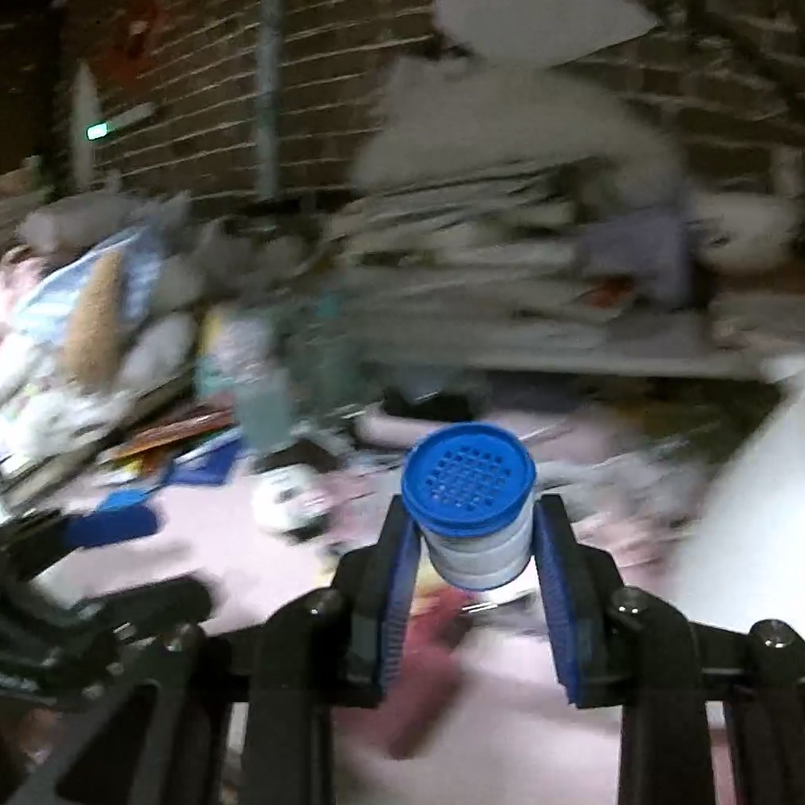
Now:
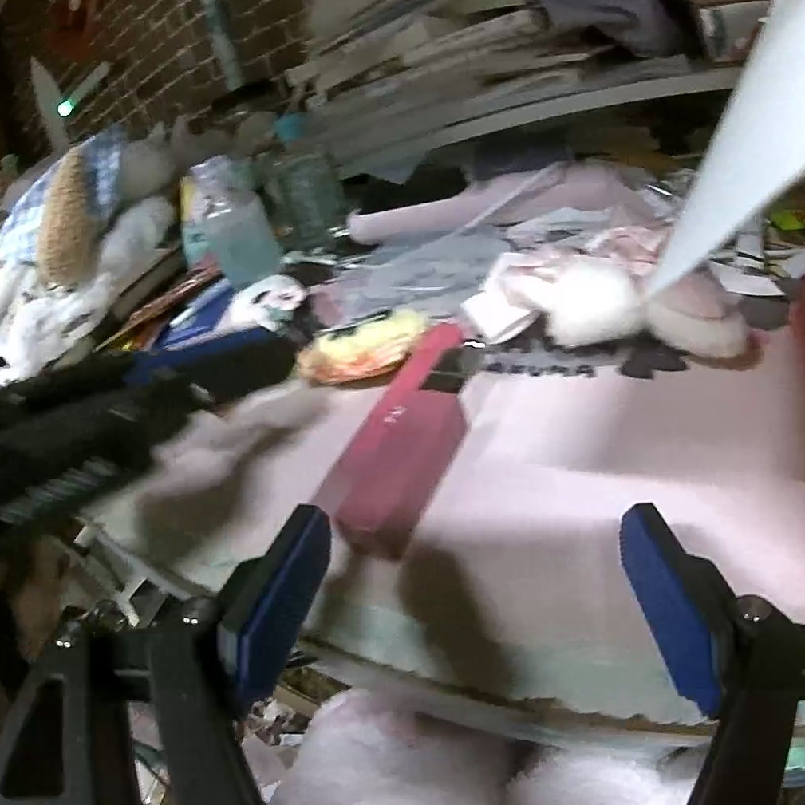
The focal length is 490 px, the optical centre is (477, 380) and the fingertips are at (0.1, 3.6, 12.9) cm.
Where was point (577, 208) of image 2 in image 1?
[573, 461]
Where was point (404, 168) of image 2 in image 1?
[426, 380]
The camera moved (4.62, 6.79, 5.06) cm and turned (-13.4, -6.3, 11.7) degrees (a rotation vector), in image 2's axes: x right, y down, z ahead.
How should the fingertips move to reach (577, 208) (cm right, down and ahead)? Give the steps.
Same point in image 1: (573, 461)
Lens distortion: too large to triangulate
Depth by eye ≈ 29.2 cm
Right of the camera ≈ 6.3 cm
Down from the camera ≈ -10.9 cm
Offset = (right, down, depth) - fingertips = (6.3, -10.9, 29.2) - (0.1, 3.6, 12.9) = (6.2, -14.5, 16.3) cm
Between the fingers? no
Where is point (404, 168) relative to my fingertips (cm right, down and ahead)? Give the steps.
Same point in image 1: (426, 380)
Lens distortion: too large to triangulate
Depth by eye ≈ 31.2 cm
Right of the camera ≈ -5.0 cm
Down from the camera ≈ -14.6 cm
Offset = (right, down, depth) - fingertips = (-5.0, -14.6, 31.2) - (0.1, 3.6, 12.9) = (-5.1, -18.2, 18.3) cm
Between the fingers? no
